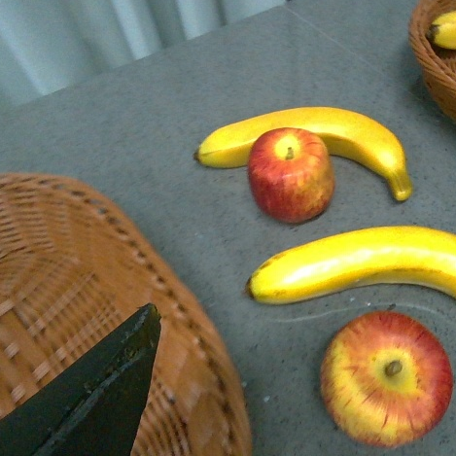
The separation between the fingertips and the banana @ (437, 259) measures 18.6 centimetres.
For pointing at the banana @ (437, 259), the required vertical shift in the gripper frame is down.
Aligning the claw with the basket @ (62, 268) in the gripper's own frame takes 17.5 centimetres left and 10.6 centimetres down.
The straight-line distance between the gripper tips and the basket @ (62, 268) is 26.2 centimetres.
